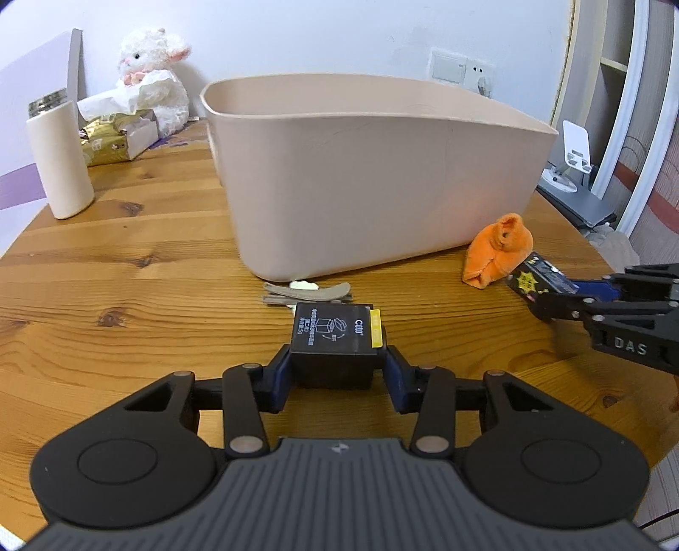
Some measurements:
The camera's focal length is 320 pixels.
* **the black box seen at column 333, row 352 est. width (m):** 0.039
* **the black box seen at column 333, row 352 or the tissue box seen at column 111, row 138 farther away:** tissue box
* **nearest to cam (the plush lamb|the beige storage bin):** beige storage bin
